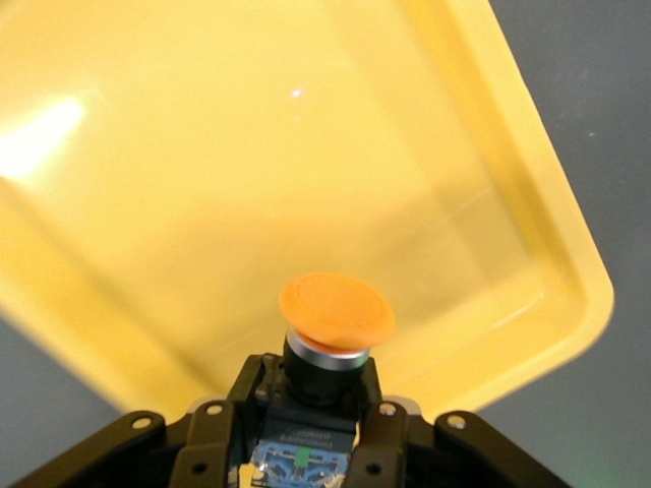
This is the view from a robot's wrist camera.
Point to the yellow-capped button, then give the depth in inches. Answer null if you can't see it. x=336, y=311, 5 inches
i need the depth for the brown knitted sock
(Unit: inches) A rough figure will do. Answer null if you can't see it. null
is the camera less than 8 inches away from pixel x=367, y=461 yes
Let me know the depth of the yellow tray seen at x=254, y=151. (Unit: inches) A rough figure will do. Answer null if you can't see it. 8 inches
